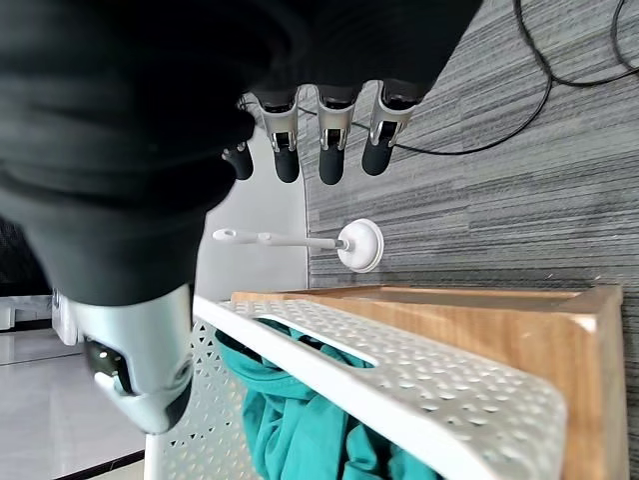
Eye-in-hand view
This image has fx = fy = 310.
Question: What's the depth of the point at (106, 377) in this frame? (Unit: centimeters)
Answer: It's roughly 6.9 centimeters from the lens.

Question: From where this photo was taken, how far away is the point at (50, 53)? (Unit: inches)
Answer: The depth is 1.6 inches.

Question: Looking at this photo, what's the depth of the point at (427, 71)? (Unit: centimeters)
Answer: I'd say 7.9 centimeters.

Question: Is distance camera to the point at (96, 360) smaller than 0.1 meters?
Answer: Yes.

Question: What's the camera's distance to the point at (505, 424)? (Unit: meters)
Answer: Depth: 0.105 meters.

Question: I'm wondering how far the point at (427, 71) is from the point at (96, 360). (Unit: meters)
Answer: approx 0.102 meters

